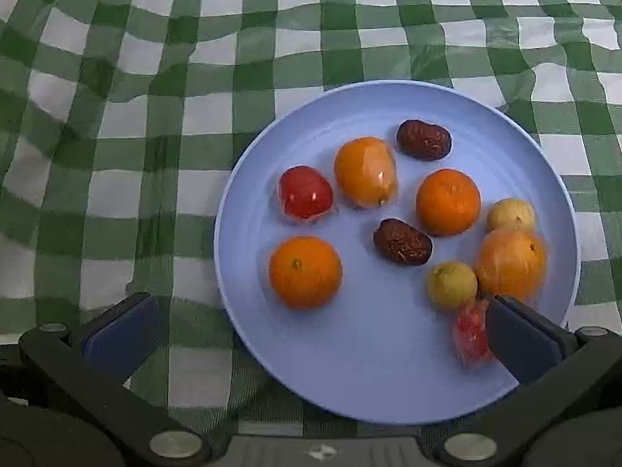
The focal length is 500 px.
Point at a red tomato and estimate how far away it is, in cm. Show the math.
Pixel: (305, 193)
Endpoints: (298, 166), (312, 221)
Apparent size = √((312 − 298)² + (221 − 166)²) = 57 px
True size ≈ 3.1 cm
Depth = focal length × true size ÷ apparent size = 500 × 3.1 ÷ 57 = 27.2 cm
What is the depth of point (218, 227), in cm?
26.2
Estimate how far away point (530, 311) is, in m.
0.12
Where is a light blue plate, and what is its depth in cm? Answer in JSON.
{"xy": [372, 358], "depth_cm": 24.8}
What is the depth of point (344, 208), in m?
0.29
